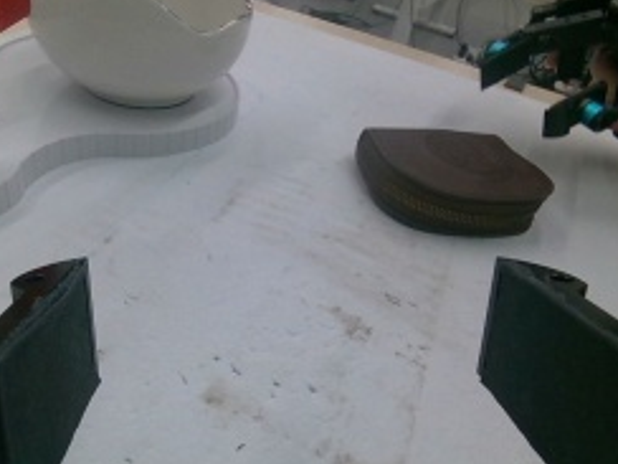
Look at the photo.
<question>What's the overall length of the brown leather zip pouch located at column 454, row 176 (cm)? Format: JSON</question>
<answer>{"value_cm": 11.2}</answer>
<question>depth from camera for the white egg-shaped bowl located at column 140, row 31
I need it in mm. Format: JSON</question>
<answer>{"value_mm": 284}</answer>
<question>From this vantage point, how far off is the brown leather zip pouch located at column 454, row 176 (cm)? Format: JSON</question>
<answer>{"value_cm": 31.1}</answer>
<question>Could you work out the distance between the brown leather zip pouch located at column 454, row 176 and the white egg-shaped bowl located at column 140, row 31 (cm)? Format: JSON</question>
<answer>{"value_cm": 18.8}</answer>
